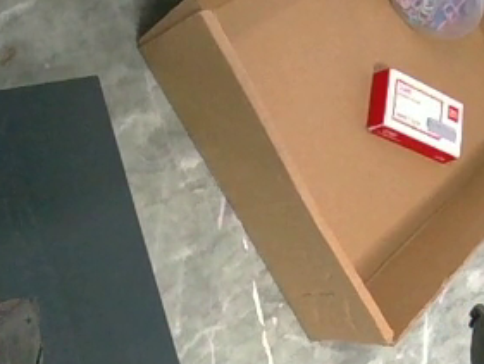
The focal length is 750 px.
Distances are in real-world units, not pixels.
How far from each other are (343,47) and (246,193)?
129mm

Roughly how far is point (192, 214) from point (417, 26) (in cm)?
20.7

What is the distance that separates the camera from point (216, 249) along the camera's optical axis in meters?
0.382

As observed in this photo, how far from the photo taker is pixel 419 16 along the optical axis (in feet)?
1.549

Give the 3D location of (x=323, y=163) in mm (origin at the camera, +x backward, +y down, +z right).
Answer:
(-427, -10, 47)

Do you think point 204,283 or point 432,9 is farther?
point 432,9

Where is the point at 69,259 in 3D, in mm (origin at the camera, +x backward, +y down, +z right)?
(-312, 33, -71)

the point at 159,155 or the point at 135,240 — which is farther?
the point at 159,155

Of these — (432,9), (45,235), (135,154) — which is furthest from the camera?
(432,9)

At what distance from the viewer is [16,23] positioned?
0.340 meters

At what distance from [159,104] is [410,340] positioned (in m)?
0.214

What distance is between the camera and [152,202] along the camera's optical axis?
1.196 feet

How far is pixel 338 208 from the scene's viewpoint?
42.9cm

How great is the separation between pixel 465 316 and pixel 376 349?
0.085 m

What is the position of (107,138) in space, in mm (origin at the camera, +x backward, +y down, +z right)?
(-329, -18, -58)

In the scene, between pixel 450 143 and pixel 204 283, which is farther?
pixel 450 143

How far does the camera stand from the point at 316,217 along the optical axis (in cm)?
34.3

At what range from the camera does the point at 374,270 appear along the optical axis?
17.22 inches

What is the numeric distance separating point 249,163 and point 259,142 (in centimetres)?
1.8

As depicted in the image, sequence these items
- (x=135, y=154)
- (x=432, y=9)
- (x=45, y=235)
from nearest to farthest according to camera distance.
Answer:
(x=45, y=235)
(x=135, y=154)
(x=432, y=9)

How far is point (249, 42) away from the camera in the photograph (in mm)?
409

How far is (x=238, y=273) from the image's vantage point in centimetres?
38.7

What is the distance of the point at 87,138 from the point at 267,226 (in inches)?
4.04
